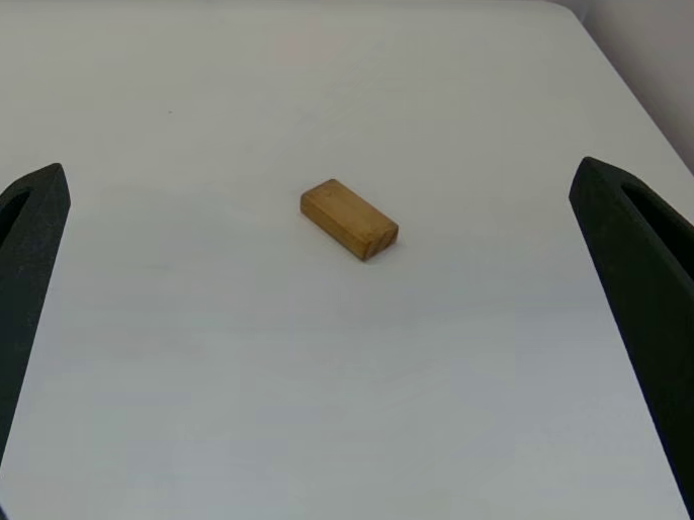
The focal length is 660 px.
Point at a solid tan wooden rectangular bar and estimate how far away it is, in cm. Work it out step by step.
Location: (365, 232)
Opposite edges: (310, 189), (386, 247)
Size in the image = √((386 - 310)² + (247 - 189)²) = 96 px
True size ≈ 6.1 cm
Depth = focal length × true size / size in the image = 660 × 6.1 / 96 = 41.9 cm
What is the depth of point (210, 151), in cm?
47.8
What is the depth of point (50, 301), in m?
0.36
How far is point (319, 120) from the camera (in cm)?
50.9
